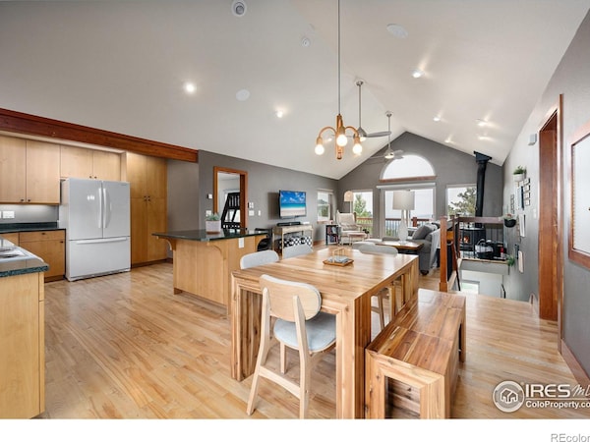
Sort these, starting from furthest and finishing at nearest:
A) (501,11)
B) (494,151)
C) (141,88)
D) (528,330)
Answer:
(494,151)
(141,88)
(528,330)
(501,11)

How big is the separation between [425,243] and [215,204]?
4.16 m

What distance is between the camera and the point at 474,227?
6442 mm

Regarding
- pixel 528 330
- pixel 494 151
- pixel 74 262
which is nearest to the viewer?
pixel 528 330

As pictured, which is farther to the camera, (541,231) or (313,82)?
(313,82)

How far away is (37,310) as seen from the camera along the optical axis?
143cm

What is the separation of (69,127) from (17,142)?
1.02m

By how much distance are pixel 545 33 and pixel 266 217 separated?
225 inches

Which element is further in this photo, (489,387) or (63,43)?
(63,43)

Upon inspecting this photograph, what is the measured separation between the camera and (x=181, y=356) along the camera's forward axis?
209 cm

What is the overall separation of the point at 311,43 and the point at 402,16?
1.81m

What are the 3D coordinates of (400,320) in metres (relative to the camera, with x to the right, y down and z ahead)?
(0.71, 0.67, 1.68)

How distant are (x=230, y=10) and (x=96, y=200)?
365 centimetres

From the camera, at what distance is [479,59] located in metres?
2.31

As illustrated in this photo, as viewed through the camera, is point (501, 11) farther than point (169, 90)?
No

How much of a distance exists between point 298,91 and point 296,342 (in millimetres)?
4306

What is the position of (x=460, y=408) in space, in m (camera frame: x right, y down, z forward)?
(1.00, 1.13, 1.52)

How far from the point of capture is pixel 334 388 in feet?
5.63

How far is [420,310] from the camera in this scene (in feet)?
6.03

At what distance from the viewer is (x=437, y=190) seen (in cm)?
768

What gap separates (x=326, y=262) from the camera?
2031mm

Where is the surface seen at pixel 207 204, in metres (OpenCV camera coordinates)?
(-1.78, -0.33, 5.22)

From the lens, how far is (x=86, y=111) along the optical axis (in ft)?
11.5
